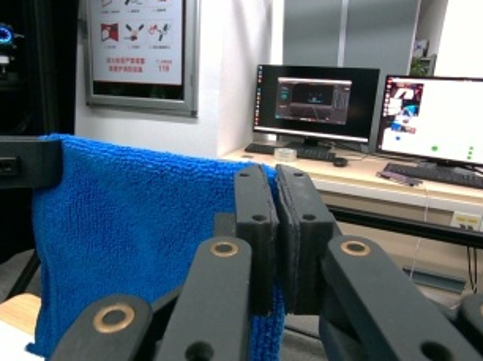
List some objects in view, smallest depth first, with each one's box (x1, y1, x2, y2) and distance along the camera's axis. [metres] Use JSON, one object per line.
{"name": "tape roll", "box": [275, 148, 297, 162], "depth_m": 1.544}
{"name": "black keyboard", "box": [245, 143, 336, 162], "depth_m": 1.690}
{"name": "computer monitor", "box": [253, 65, 379, 147], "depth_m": 1.722}

